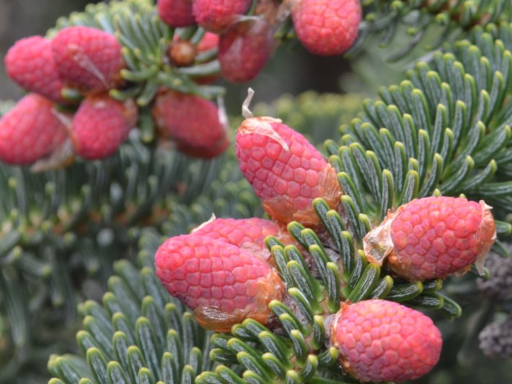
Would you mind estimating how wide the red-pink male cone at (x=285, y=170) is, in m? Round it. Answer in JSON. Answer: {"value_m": 0.01}
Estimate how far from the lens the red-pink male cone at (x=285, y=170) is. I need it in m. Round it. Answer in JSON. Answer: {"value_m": 0.14}
